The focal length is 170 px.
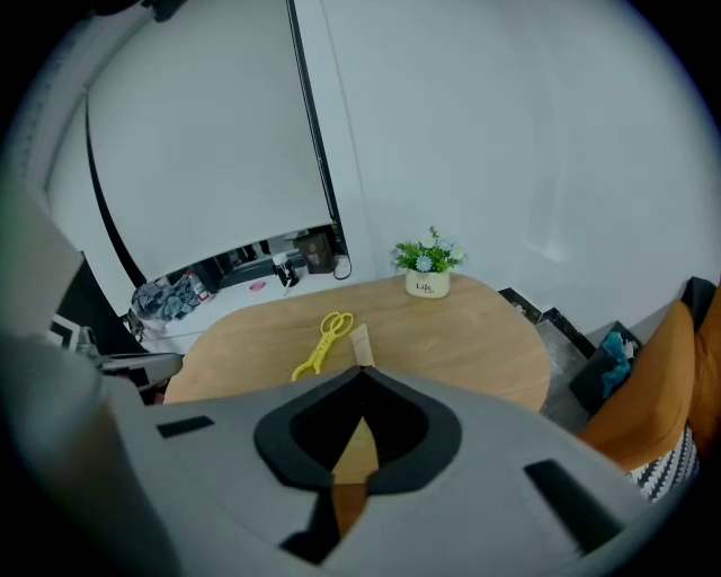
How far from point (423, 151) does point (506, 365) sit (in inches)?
26.03

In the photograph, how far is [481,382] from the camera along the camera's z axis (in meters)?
0.23

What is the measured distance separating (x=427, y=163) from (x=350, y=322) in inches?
23.36

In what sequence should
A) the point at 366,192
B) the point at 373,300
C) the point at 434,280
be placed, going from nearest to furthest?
the point at 434,280
the point at 373,300
the point at 366,192

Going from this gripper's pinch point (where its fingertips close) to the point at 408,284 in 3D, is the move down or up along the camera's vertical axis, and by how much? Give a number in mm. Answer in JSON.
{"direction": "up", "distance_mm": 50}

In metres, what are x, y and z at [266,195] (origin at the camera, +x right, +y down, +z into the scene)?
(-0.410, -0.380, 0.632)

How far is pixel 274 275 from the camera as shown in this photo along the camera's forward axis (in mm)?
948

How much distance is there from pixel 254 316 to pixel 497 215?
43.03 inches

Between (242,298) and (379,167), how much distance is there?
882mm

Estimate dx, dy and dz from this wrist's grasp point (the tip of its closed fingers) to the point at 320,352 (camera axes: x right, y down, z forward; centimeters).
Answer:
(-8.2, 9.7, 24.4)

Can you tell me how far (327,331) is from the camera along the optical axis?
409 mm

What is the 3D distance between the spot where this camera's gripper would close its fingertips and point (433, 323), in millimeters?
317

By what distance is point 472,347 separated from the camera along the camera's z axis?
0.961 feet

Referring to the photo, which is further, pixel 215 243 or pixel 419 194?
pixel 215 243

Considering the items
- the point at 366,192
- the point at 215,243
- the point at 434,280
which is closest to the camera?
the point at 434,280

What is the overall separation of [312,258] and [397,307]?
54.1 cm

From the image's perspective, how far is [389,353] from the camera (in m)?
0.33

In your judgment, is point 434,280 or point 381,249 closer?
point 434,280

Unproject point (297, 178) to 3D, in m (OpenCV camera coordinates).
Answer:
(-0.258, -0.428, 0.607)

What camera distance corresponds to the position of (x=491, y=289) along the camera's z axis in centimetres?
41.8

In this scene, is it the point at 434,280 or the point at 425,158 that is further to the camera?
the point at 425,158

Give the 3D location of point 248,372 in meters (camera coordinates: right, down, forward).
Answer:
(-0.268, 0.212, 0.333)

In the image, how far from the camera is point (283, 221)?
27.26 inches

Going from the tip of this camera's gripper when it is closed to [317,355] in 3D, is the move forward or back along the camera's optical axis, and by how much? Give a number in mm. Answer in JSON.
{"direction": "forward", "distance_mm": 238}

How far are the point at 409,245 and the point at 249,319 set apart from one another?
0.55 metres

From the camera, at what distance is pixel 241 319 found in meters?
0.52

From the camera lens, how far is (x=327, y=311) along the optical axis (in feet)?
1.58
